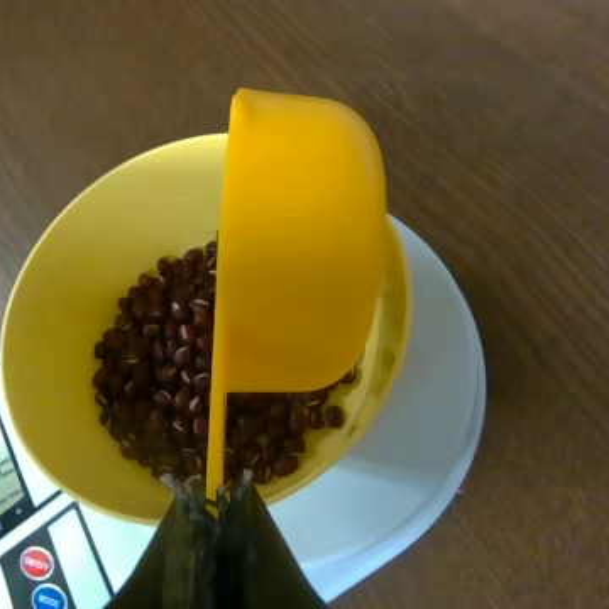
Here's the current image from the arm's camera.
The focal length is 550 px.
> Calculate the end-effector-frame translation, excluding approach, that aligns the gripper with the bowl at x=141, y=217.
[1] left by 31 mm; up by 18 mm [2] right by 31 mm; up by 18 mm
[1]
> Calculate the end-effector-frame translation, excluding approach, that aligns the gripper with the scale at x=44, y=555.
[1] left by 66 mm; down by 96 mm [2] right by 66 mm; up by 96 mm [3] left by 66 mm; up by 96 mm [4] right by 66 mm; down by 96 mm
[1]
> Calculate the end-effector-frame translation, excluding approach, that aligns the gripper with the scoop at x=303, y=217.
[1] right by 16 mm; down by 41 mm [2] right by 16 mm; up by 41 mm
[2]
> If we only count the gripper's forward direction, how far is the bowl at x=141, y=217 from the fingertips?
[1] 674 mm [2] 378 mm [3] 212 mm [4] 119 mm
[4]
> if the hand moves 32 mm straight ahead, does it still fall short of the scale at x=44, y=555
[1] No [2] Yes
[2]
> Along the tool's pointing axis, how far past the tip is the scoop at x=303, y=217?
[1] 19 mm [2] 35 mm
[2]
